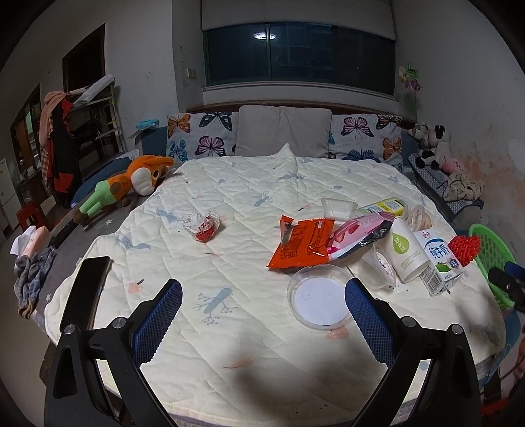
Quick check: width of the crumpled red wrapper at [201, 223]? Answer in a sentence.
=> The width of the crumpled red wrapper at [201, 223] is 5.2 cm.
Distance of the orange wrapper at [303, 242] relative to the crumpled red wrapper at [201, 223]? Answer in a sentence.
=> The distance of the crumpled red wrapper at [201, 223] from the orange wrapper at [303, 242] is about 16.4 cm.
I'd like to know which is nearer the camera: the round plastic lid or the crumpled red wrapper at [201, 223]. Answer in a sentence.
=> Comparing how far the round plastic lid and the crumpled red wrapper at [201, 223] are from the camera, the nearer is the round plastic lid.
